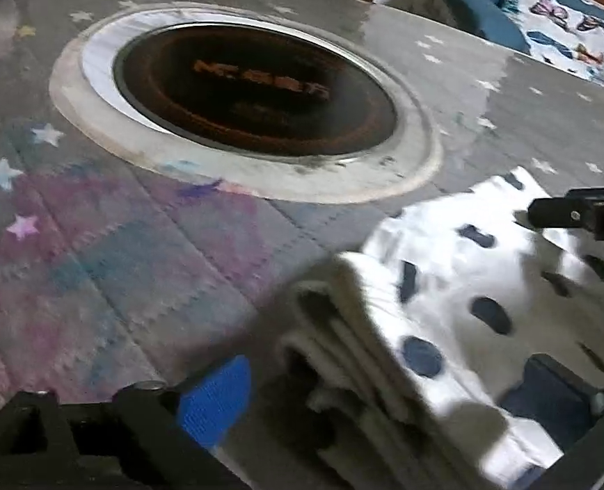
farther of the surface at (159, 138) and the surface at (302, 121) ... surface at (302, 121)
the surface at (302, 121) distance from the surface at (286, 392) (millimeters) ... 222
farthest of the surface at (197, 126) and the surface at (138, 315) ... surface at (197, 126)
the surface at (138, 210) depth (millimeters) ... 246
